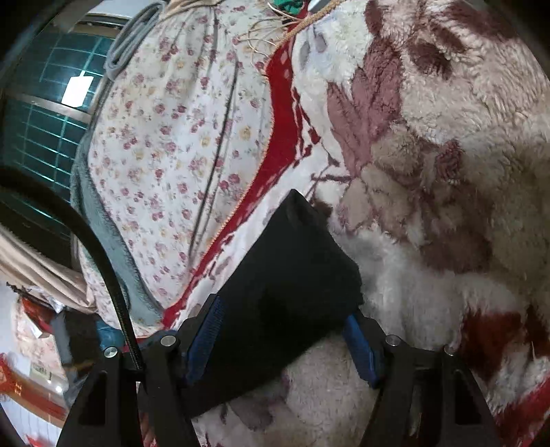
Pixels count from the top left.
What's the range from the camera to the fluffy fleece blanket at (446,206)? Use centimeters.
roughly 7.5 centimeters
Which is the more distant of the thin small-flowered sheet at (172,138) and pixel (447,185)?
the thin small-flowered sheet at (172,138)
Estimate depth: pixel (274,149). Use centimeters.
roughly 36.4 centimeters
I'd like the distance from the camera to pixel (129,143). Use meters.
roughly 0.427 meters
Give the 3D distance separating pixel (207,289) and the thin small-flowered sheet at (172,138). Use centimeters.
roughly 38.7 centimeters
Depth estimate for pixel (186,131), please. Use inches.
roughly 16.7 inches
